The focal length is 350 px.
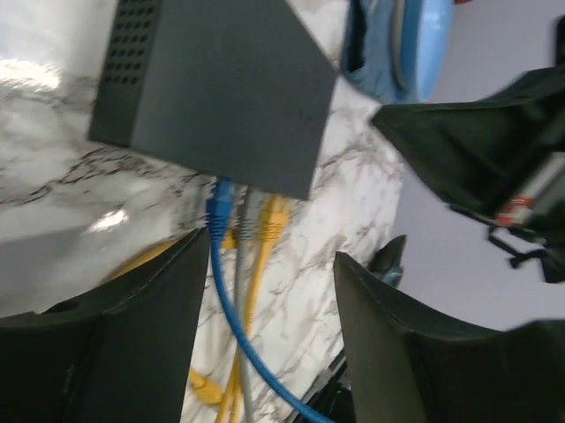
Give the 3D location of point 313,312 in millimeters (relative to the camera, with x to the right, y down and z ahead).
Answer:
(34, 113, 405)

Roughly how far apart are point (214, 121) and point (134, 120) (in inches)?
1.59

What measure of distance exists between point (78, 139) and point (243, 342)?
0.430 ft

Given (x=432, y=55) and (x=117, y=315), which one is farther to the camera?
(x=432, y=55)

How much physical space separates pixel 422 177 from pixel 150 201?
0.158 m

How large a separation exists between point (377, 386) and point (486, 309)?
729 millimetres

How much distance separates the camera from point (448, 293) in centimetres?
71.8

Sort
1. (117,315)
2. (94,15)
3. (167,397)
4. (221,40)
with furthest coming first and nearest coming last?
(221,40) > (94,15) > (167,397) > (117,315)

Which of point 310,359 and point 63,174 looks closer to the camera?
point 63,174

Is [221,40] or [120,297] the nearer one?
[120,297]

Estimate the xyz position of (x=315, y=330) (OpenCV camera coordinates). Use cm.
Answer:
(3.8, 14.1, 42.6)

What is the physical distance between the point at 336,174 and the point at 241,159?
0.207 metres

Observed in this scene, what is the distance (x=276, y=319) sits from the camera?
0.319 metres

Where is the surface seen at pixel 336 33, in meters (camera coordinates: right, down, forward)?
(0.044, -0.155, 0.291)

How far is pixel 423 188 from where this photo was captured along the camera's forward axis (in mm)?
707

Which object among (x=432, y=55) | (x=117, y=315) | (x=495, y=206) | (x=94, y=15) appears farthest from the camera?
(x=432, y=55)

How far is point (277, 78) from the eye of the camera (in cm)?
18.7

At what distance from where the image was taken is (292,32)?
0.619ft

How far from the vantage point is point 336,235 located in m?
0.412

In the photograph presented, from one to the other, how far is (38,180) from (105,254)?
0.139ft

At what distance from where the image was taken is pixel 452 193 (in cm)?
19.8

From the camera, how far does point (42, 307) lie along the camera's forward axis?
0.130m

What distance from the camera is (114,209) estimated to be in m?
0.148
